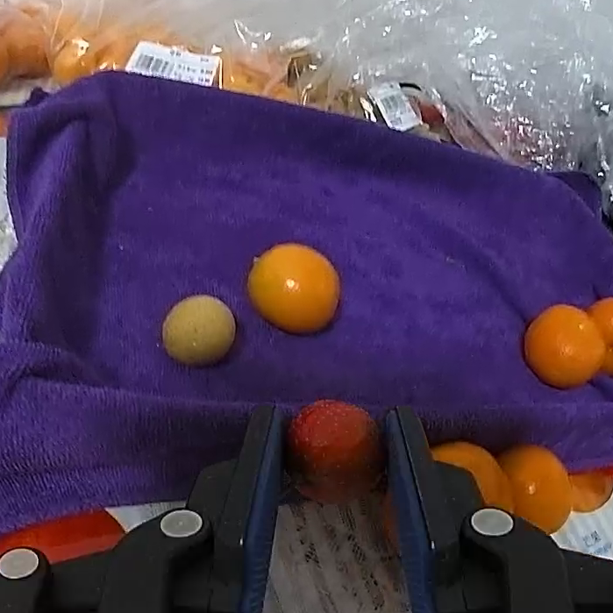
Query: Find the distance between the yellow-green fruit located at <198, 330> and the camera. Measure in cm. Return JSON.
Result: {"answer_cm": 16.9}
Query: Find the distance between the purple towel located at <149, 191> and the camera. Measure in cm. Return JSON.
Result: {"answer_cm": 24.3}
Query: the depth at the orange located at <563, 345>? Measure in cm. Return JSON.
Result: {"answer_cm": 22.9}
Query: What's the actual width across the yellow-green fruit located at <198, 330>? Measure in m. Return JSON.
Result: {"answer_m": 0.024}
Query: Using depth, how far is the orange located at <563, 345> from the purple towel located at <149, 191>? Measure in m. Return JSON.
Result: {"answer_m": 0.205}
